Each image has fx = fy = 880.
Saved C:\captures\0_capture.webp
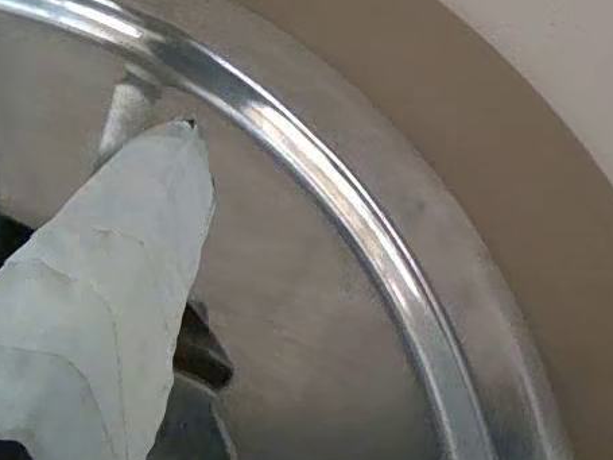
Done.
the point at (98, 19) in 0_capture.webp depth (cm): 17.5
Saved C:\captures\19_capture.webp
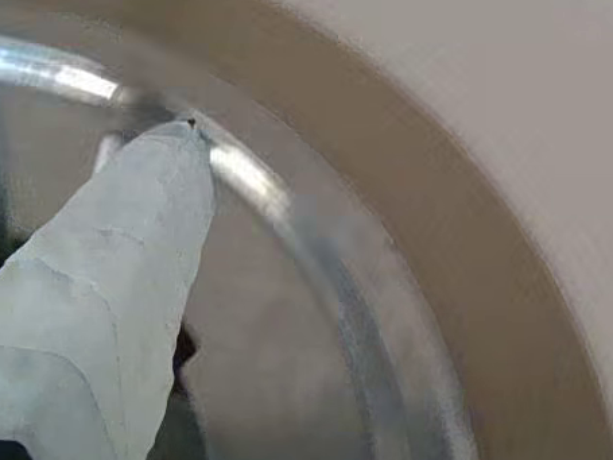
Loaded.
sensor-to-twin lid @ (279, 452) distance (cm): 18.7
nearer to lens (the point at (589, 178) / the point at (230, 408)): point at (230, 408)
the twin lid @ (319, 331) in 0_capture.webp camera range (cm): 15.6
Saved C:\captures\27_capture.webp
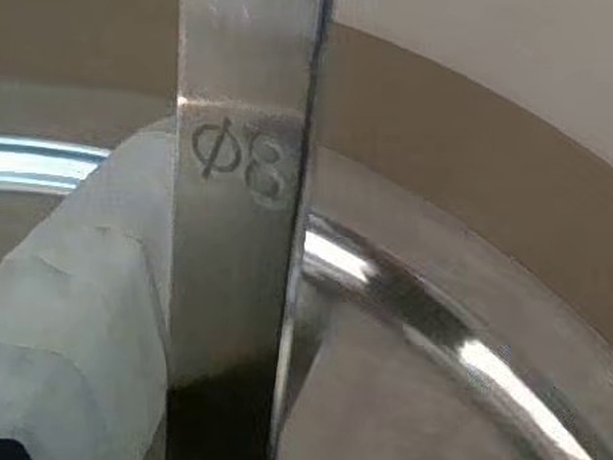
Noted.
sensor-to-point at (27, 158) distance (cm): 15.0
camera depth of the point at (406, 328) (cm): 14.1
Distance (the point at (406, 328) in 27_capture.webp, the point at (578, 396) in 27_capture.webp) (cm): 2.9
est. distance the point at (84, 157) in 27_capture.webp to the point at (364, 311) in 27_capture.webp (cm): 5.2
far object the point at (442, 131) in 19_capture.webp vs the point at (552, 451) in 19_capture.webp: point at (442, 131) in 19_capture.webp
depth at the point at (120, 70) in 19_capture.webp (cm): 22.7
